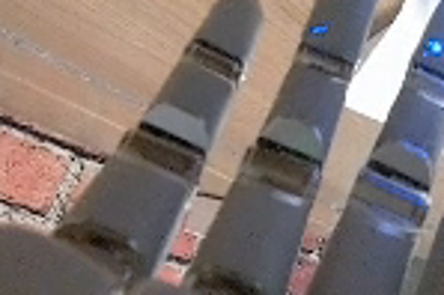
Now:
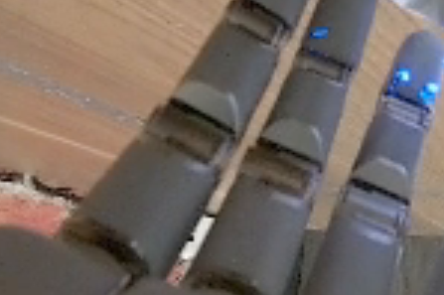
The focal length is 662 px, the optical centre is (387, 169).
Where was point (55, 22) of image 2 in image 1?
[134, 63]
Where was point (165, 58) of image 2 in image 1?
hidden
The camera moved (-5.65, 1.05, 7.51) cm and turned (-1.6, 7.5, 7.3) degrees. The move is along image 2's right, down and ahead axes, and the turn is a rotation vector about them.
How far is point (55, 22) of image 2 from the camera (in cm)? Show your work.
Match in image 1: (134, 63)
Lens distortion: small, but non-square pixels can throw off triangulation
Estimated depth: about 24.1 cm
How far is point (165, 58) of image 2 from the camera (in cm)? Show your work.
Match in image 1: hidden, so can't triangulate
Estimated depth: about 26.6 cm
